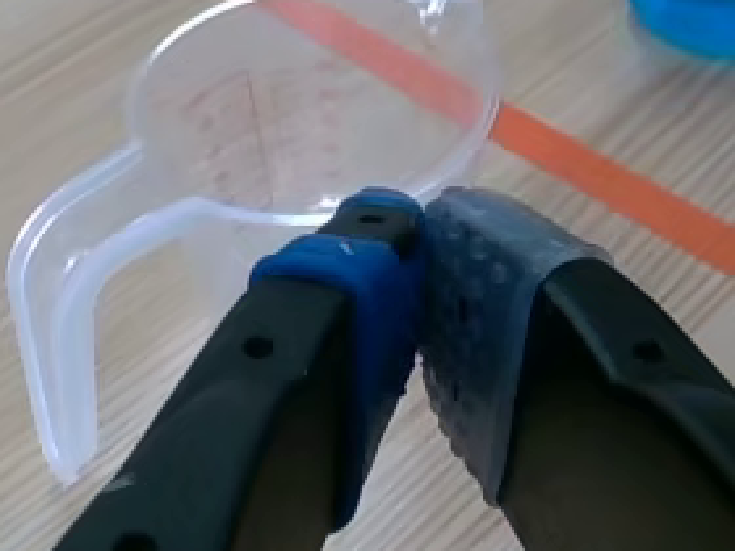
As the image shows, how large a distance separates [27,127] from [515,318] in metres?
0.327

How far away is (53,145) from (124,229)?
163 mm

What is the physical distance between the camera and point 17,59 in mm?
417

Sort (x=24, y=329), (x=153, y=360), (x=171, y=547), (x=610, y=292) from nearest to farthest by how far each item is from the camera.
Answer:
1. (x=171, y=547)
2. (x=610, y=292)
3. (x=24, y=329)
4. (x=153, y=360)

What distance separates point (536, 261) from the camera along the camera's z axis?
0.099 meters

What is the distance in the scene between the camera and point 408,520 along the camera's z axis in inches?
10.84

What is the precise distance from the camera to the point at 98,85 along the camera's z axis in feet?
1.322

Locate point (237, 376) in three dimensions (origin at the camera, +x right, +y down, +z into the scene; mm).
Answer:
(-10, 8, 82)

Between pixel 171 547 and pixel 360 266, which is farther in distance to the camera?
pixel 360 266

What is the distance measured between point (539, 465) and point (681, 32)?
32.8 centimetres

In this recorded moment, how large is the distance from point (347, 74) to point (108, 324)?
11.0 cm

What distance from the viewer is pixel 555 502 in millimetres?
97

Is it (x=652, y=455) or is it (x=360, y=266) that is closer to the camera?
(x=652, y=455)

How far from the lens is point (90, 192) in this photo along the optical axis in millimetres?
240

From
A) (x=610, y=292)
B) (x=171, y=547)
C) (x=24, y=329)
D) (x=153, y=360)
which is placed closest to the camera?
(x=171, y=547)

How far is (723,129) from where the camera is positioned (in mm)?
373

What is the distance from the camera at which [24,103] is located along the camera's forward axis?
39.7 centimetres

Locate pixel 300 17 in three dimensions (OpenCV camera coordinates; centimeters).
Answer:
(-1.9, -7.1, 28.3)

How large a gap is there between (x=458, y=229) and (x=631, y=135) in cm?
27.9

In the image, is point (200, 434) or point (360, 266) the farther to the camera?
point (360, 266)

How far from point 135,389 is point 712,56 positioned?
24.8 cm

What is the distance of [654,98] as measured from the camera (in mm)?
385

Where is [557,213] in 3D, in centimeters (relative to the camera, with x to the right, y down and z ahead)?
(6.3, -2.1, 34.8)
